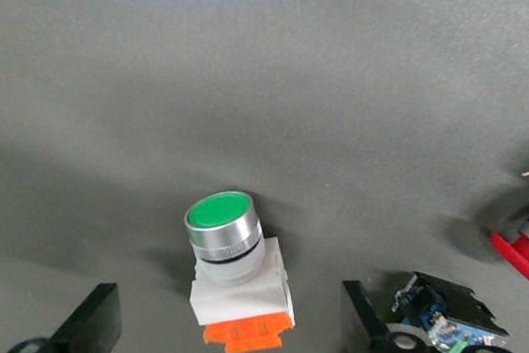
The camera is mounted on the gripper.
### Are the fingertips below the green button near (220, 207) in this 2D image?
yes

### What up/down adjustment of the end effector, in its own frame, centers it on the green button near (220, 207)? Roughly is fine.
46mm up

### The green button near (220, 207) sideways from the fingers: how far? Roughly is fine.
3mm left

